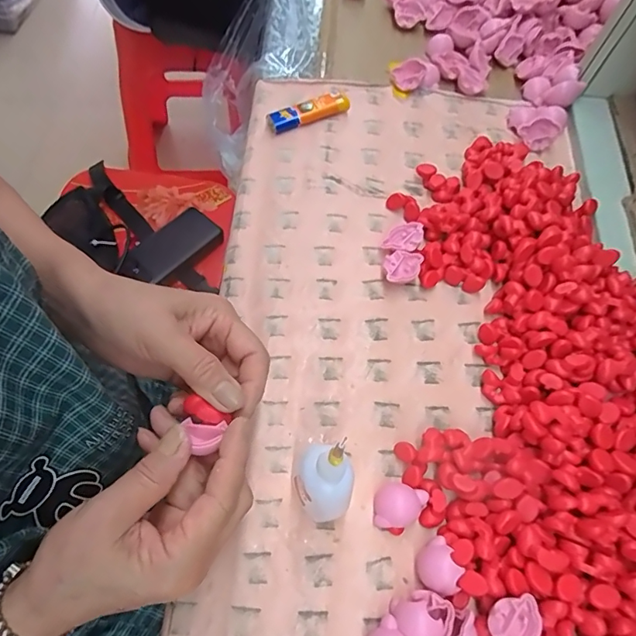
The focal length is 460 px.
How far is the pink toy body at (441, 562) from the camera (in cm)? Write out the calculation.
Opposite edges: (423, 546), (456, 592)
Real size ≈ 3.5 cm
Size in the image = √((456 - 423)² + (592 - 546)²) = 57 px
Depth = focal length · real size / size in the image = 460 · 3.5 / 57 = 28.2 cm
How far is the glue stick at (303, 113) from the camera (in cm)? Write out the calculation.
Opposite edges: (268, 125), (348, 99)
Real size ≈ 8.2 cm
Size in the image = √((348 - 268)² + (125 - 99)²) = 84 px
Depth = focal length · real size / size in the image = 460 · 8.2 / 84 = 44.9 cm
